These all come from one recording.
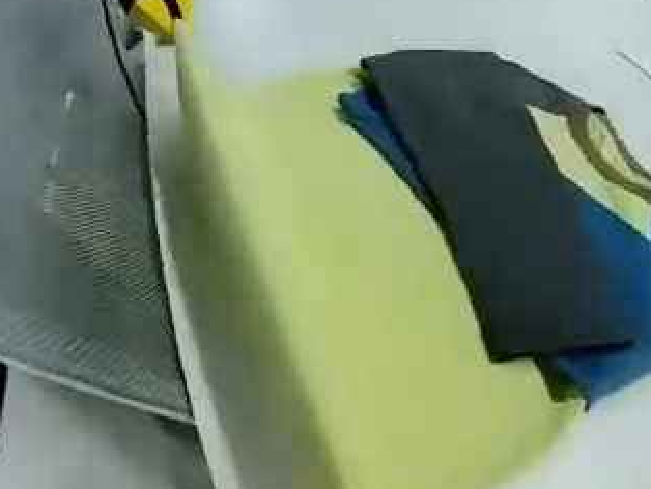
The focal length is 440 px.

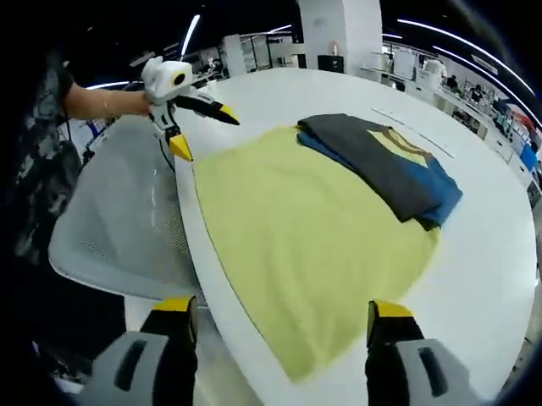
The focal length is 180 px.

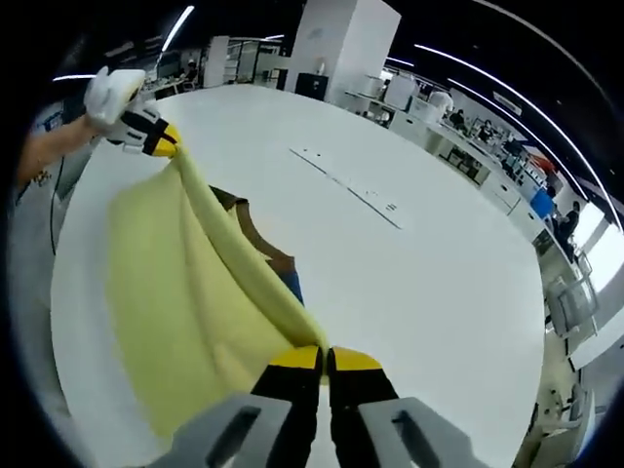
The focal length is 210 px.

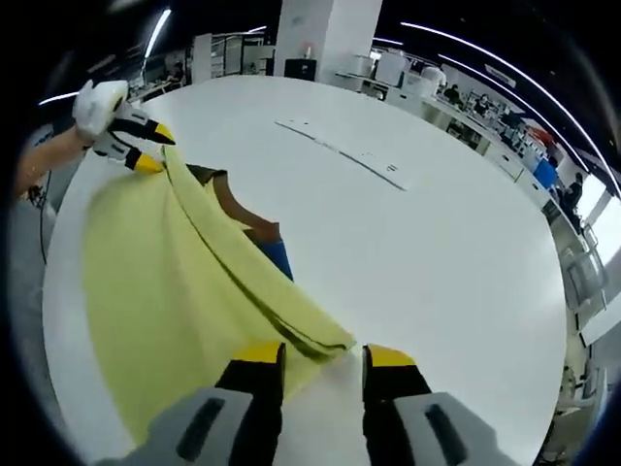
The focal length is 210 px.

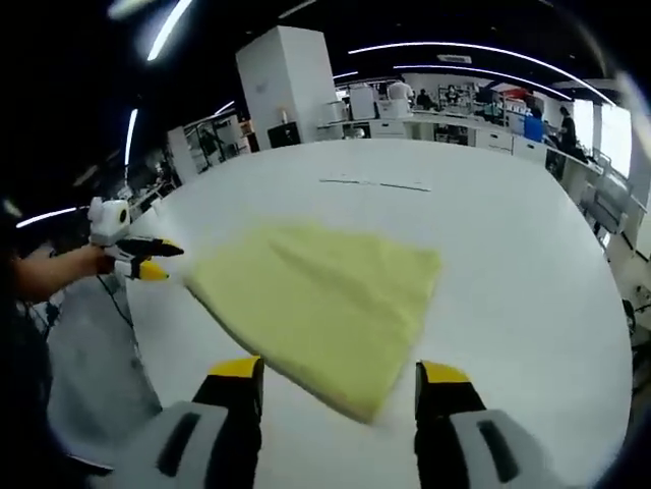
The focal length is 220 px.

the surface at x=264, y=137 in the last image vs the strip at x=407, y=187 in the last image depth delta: 220.5 centimetres
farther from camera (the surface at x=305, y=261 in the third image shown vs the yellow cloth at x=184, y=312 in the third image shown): The surface at x=305, y=261 in the third image shown
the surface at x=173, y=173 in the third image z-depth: 20.8 centimetres
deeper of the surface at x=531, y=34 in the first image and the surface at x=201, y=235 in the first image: The surface at x=531, y=34 in the first image
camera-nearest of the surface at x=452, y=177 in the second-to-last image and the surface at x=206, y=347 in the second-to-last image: The surface at x=206, y=347 in the second-to-last image
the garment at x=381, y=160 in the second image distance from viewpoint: 26.0 centimetres
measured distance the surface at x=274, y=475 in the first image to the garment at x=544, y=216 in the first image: 23.0 centimetres
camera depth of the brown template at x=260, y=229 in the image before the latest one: 18.0 centimetres
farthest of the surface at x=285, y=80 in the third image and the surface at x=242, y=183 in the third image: The surface at x=285, y=80 in the third image
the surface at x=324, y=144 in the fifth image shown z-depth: 105.0 centimetres
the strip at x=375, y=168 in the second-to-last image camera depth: 28.3 centimetres
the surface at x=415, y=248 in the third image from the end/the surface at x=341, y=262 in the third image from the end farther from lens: The surface at x=415, y=248 in the third image from the end
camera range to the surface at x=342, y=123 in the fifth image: 217.4 centimetres
